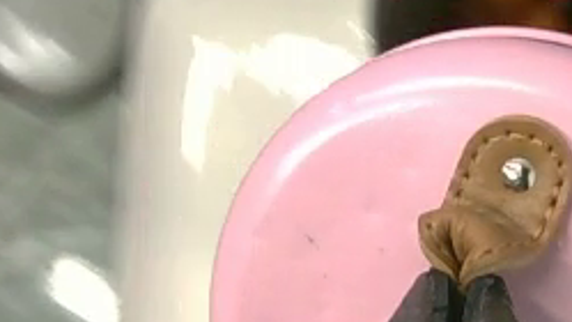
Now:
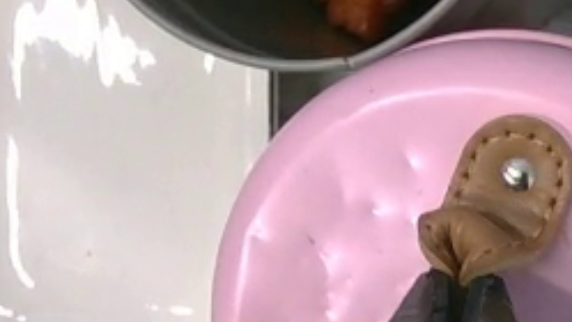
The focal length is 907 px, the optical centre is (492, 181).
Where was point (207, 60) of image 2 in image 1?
hidden
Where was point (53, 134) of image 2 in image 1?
hidden
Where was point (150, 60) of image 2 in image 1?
hidden
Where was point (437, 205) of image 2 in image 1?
moved
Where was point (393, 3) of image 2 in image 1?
hidden
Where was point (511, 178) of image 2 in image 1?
moved
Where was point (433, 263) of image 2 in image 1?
moved
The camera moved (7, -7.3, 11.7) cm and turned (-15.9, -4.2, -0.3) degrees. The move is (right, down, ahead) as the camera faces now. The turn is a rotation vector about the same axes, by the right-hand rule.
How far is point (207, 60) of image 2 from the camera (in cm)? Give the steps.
Match in image 1: hidden, so can't triangulate
Depth ~ 33.6 cm
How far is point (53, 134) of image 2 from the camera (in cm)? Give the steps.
Match in image 1: hidden, so can't triangulate
Depth ~ 35.7 cm
